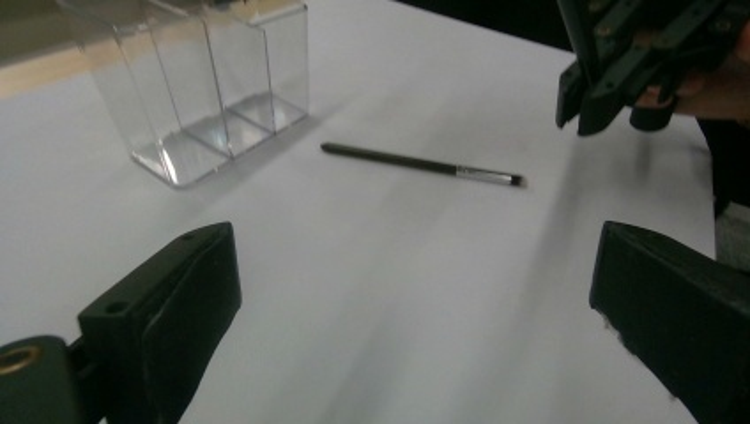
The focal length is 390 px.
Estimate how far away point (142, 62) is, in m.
0.187
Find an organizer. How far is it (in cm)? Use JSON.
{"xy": [198, 62], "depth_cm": 21.1}
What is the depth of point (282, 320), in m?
0.191
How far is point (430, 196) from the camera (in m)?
0.266
